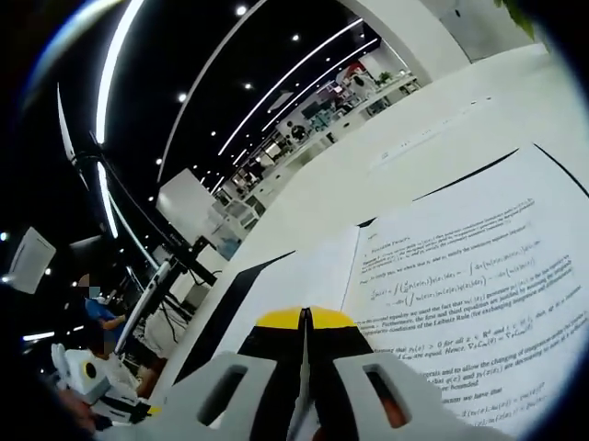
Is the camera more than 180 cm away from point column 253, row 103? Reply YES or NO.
YES.
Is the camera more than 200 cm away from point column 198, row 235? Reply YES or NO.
YES.
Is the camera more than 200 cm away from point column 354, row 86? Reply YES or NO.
YES.
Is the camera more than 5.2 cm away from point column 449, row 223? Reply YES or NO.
YES.
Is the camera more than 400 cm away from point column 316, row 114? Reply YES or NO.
YES.
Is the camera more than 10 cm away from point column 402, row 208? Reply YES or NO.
YES.
